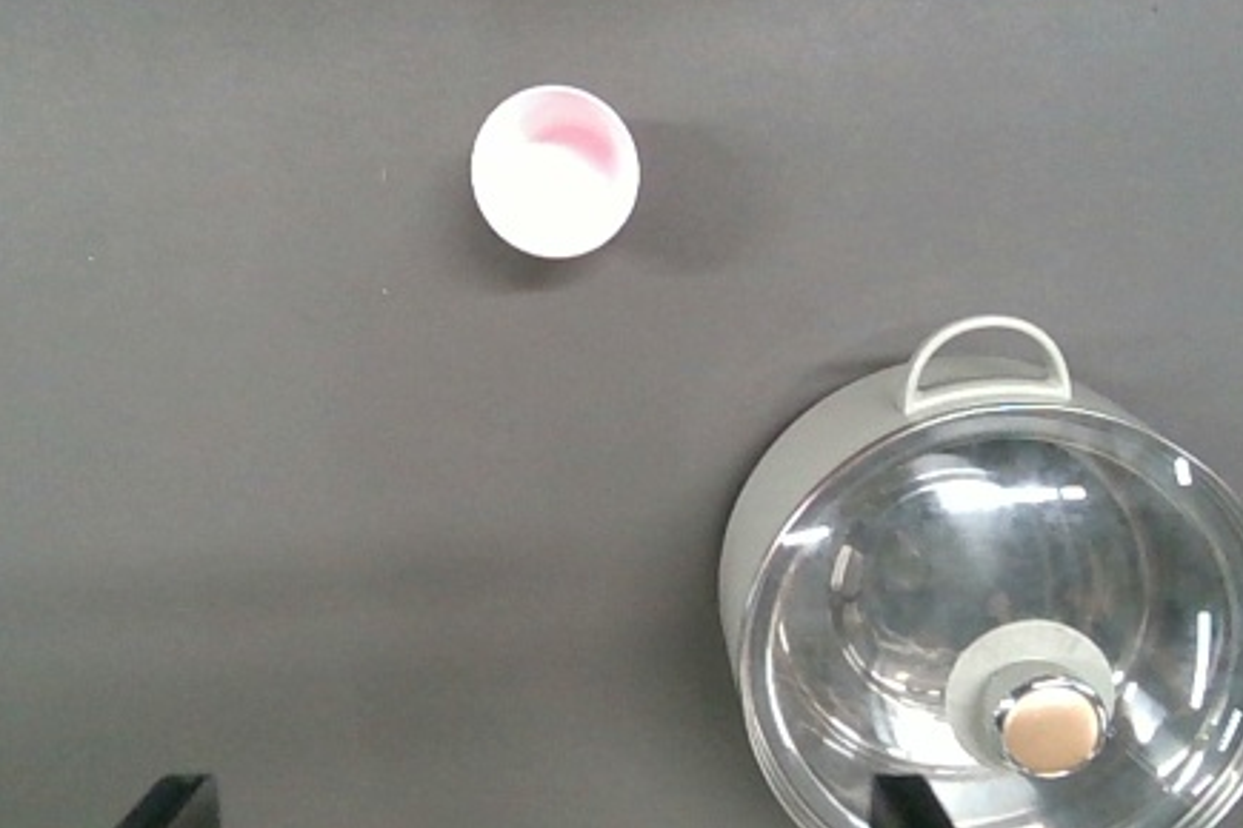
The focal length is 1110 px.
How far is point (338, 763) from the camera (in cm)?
65.5
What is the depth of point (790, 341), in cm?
59.2
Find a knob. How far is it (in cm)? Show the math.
Location: (1052, 732)
Edge pixels: (998, 729), (1104, 729)
Size in the image = 1104 - 998 = 106 px
True size ≈ 4.2 cm
Distance = focal length · true size / size in the image = 1110 · 4.2 / 106 = 44.0 cm
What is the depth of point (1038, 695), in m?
0.43
